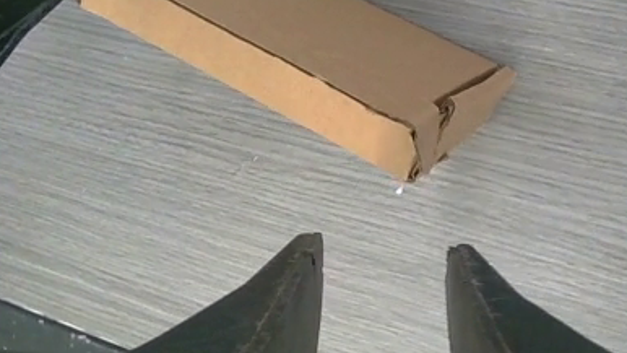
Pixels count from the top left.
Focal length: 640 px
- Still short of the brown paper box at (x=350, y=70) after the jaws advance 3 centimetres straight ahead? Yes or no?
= Yes
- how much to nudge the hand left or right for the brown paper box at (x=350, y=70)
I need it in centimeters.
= left: 1.1
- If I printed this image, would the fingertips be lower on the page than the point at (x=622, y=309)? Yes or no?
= No
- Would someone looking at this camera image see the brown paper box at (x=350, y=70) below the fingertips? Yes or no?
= No
